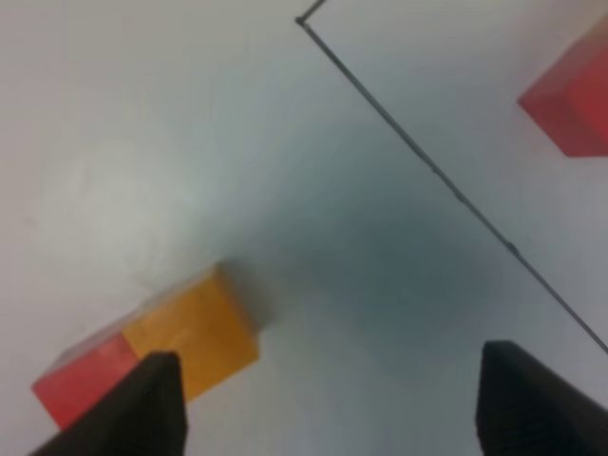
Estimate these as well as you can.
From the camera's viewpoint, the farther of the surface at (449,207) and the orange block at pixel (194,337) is the surface at (449,207).
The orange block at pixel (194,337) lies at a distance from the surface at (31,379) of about 86mm.
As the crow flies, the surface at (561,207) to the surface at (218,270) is 165mm.
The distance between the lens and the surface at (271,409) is 274mm.
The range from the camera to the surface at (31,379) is 259mm.
